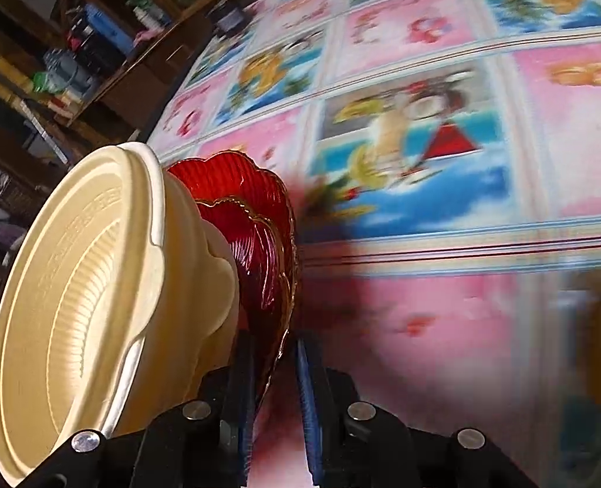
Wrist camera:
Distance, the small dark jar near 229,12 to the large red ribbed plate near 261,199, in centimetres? 49.2cm
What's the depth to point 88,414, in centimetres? 7.2cm
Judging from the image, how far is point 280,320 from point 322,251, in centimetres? 7.6cm
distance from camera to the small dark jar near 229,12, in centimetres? 48.7cm
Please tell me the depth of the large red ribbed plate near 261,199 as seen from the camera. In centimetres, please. 15.9cm
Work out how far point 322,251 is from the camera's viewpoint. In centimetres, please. 19.6cm
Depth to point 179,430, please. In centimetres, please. 6.6cm
